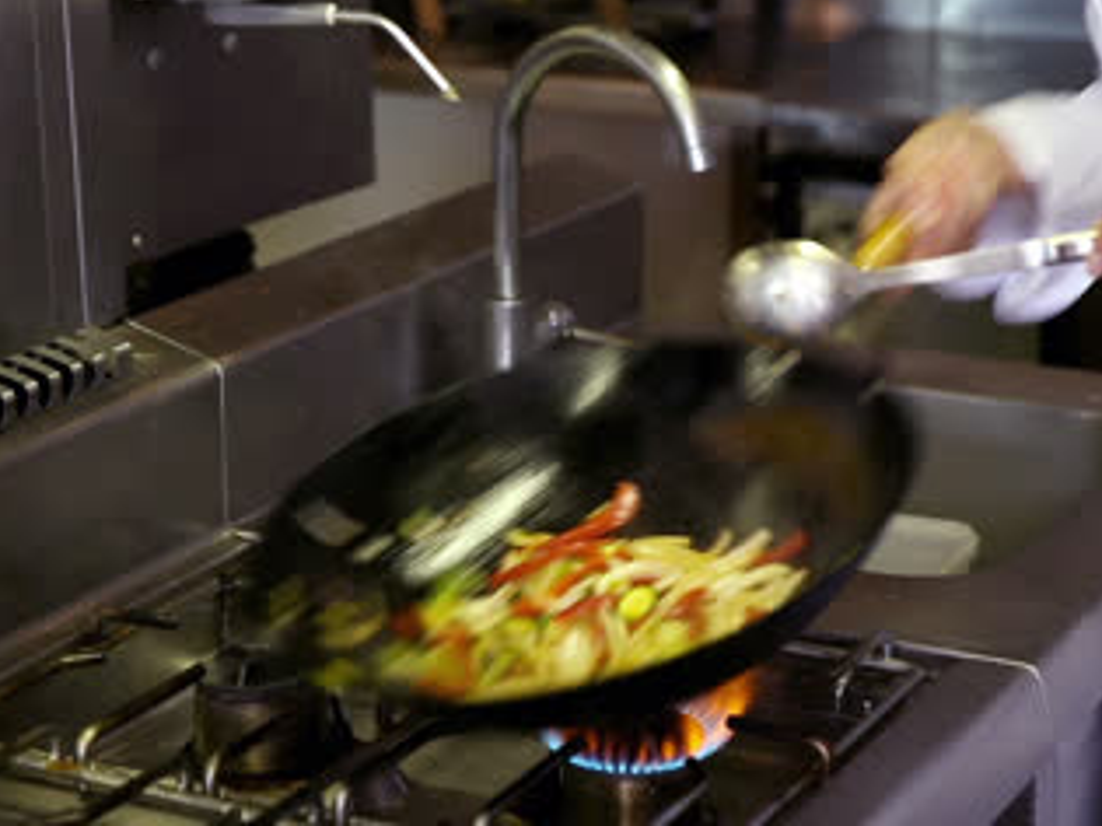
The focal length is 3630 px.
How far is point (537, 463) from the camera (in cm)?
222.7
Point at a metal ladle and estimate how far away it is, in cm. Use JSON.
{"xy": [837, 285], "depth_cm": 215.1}
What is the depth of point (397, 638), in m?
2.00
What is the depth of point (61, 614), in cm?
220.1
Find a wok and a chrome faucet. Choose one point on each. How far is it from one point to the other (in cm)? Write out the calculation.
Wok: at (575, 463), depth ≈ 223.9 cm
Chrome faucet: at (509, 162), depth ≈ 246.5 cm
Difference across the image ≈ 20.4 cm
Depth difference = 246.5 - 223.9 = 22.6 cm
Straight-line distance = √(difference across the image² + depth difference²) = √(20.4² + 22.6²) = 30.4 cm
